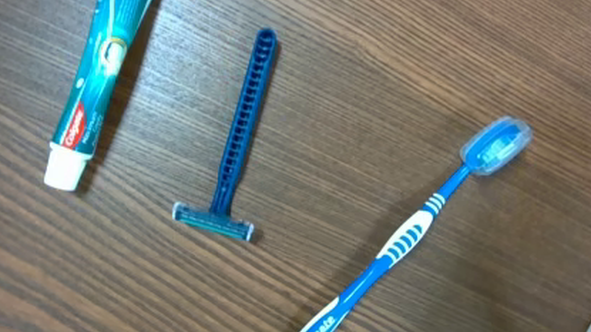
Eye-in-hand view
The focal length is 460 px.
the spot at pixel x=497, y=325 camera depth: 26.6 centimetres
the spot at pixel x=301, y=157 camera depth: 26.5 centimetres
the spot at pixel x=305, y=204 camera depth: 26.5 centimetres
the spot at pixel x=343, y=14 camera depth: 26.6 centimetres
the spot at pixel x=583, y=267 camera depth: 26.7 centimetres
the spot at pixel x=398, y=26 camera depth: 26.6 centimetres
